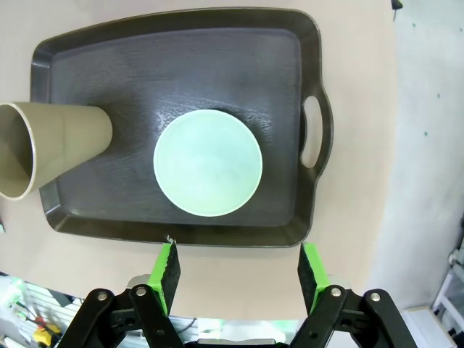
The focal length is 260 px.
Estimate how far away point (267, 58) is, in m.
0.29
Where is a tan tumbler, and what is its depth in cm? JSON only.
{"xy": [47, 139], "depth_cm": 17.6}
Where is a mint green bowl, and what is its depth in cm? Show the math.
Pixel: (206, 156)
Opposite edges: (154, 163), (262, 163)
Span in the image = 262 - 154 = 108 px
True span ≈ 11.3 cm
Depth = focal length × true span / span in the image = 260 × 11.3 / 108 = 27.2 cm
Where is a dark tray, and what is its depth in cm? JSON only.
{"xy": [247, 63], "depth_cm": 28.8}
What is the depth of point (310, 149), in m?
0.31
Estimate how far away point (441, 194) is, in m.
1.22
